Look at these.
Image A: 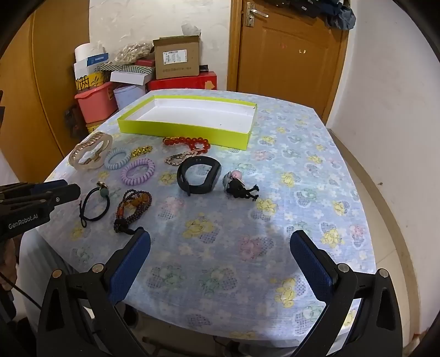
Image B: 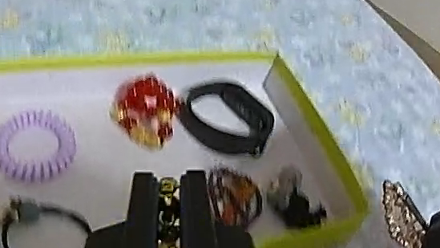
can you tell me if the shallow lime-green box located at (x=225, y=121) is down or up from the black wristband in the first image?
Up.
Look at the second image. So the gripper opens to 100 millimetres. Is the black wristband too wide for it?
No.
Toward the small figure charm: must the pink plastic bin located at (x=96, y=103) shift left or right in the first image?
Right.
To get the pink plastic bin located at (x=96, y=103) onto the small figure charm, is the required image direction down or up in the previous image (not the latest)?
Down.
